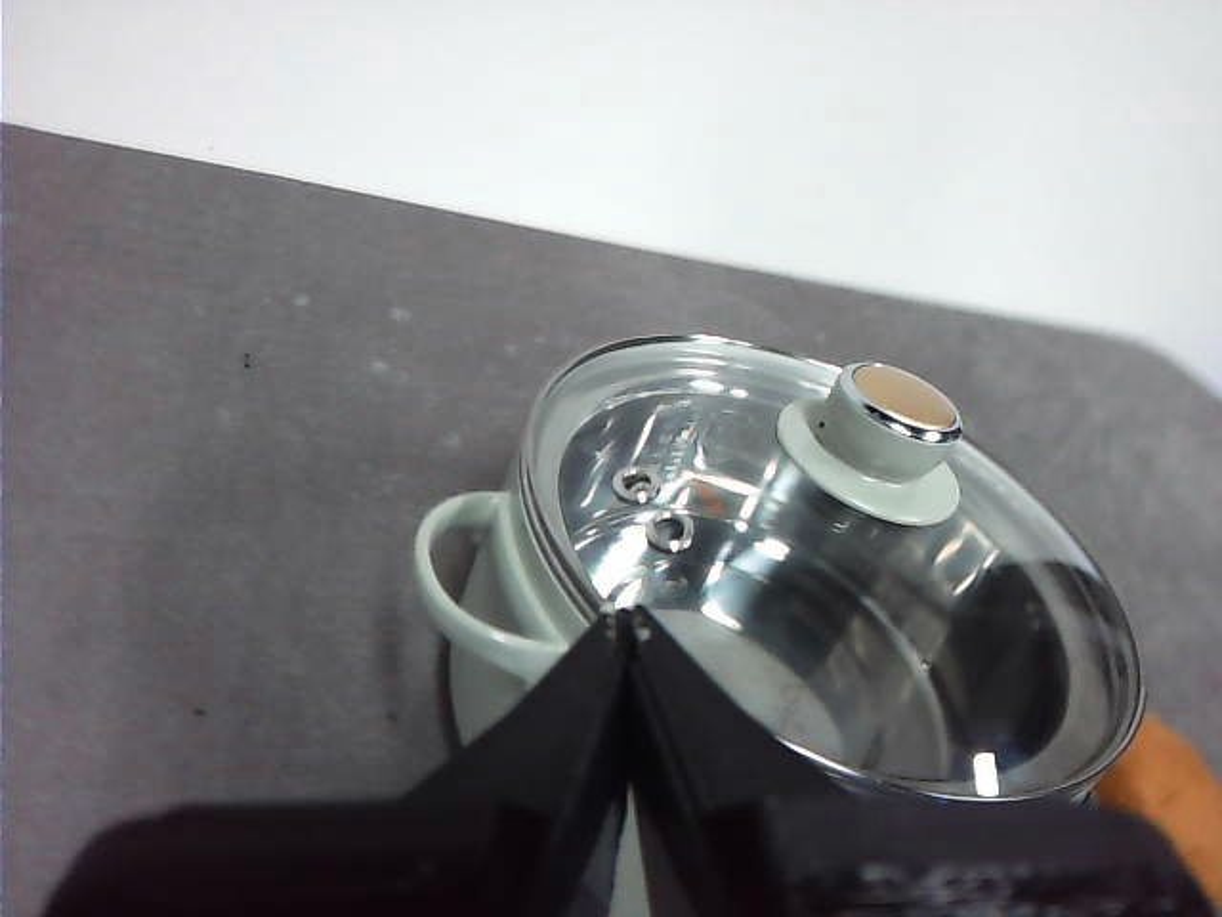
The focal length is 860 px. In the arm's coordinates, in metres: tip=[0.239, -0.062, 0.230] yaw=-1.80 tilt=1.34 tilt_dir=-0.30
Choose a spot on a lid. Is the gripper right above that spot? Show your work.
Lid: at (839, 574)
Going straight down, the gripper lands: below the image
Gap right in the image: about 0.146 m
Gap up in the image: about 0.213 m
Image right, in the arm's axes = (cos(yaw), sin(yaw)) = (cos(-1.80), sin(-1.80)) = (-0.227, -0.974)
Image up, in the arm's axes = (-sin(yaw), cos(yaw)) = (0.974, -0.227)
Move = gap right * image right + gap up * image up = 0.146 * (-0.227, -0.974) + 0.213 * (0.974, -0.227) = (0.174, -0.191) m
New position = tip + move = (0.239, -0.062) + (0.174, -0.191) = (0.413, -0.253) m
Distance to move = sqrt(0.174^2 + (-0.191)^2) = 0.258 m
Lined up (within 0.02 m)? 0.258 >= 0.02, so no
